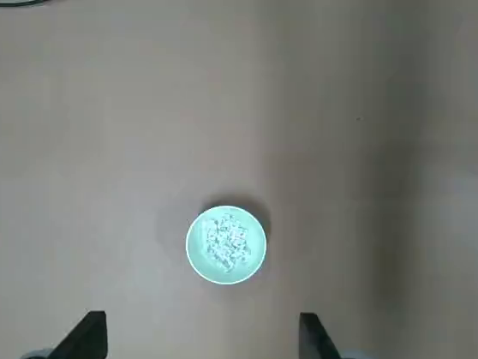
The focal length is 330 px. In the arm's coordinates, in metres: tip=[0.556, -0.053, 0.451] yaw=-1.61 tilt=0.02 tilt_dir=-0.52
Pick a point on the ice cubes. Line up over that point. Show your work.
Ice cubes: pixel (229, 242)
Going straight down, the gripper lands at: (219, 213)
Offset right in the image: about 0.018 m
Offset up in the image: about -0.053 m
Image right, in the arm's axes = (cos(yaw), sin(yaw)) = (cos(-1.61), sin(-1.61)) = (-0.039, -0.999)
Image up, in the arm's axes = (-sin(yaw), cos(yaw)) = (0.999, -0.039)
Move = offset right * image right + offset up * image up = 0.018 * (-0.039, -0.999) + (-0.053) * (0.999, -0.039) = (-0.054, -0.016) m
New position = tip + move = (0.556, -0.053) + (-0.054, -0.016) = (0.502, -0.069) m
Distance to move = sqrt((-0.054)^2 + (-0.016)^2) = 0.056 m
Lined up already (within 0.02 m)? 0.056 >= 0.02, so no
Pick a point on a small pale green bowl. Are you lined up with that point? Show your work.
Small pale green bowl: pixel (191, 258)
Going straight down, the gripper lands at: (219, 213)
Offset right in the image: about -0.047 m
Offset up in the image: about -0.074 m
Image right, in the arm's axes = (cos(yaw), sin(yaw)) = (cos(-1.61), sin(-1.61)) = (-0.039, -0.999)
Image up, in the arm's axes = (-sin(yaw), cos(yaw)) = (0.999, -0.039)
Move = offset right * image right + offset up * image up = -0.047 * (-0.039, -0.999) + (-0.074) * (0.999, -0.039) = (-0.072, 0.050) m
New position = tip + move = (0.556, -0.053) + (-0.072, 0.050) = (0.484, -0.003) m
Distance to move = sqrt((-0.072)^2 + 0.050^2) = 0.088 m
Lined up (within 0.02 m)? 0.088 >= 0.02, so no
